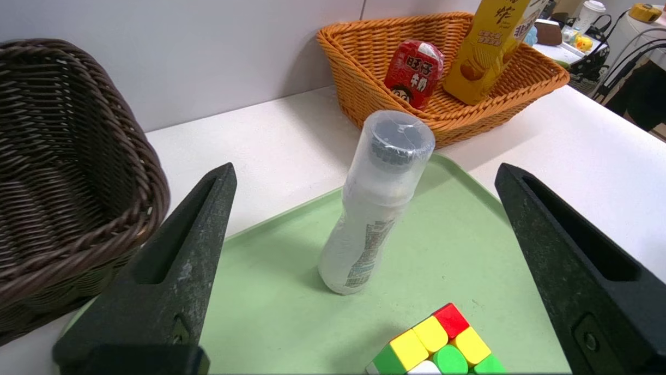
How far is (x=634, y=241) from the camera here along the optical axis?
1.246 feet

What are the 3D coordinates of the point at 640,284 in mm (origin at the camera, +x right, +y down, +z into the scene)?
(63, 20, 72)

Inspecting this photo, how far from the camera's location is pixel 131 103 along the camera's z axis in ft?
1.078

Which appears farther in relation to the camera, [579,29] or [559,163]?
[579,29]

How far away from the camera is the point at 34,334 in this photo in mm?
225

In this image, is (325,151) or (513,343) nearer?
(513,343)

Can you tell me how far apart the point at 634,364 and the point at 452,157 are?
0.373 m

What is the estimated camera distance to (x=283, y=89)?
1.428 feet

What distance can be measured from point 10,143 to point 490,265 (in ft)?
1.357

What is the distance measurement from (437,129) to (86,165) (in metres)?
0.303

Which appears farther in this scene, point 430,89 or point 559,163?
point 559,163

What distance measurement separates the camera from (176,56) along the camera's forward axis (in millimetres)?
325

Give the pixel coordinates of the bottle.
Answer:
[370,218]

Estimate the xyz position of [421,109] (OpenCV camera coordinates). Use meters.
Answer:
(0.100, -0.088, 0.395)

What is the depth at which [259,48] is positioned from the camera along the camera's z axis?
0.375 meters

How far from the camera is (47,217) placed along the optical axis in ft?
0.876

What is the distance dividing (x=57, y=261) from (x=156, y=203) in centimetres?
4.9

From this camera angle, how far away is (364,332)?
0.263m
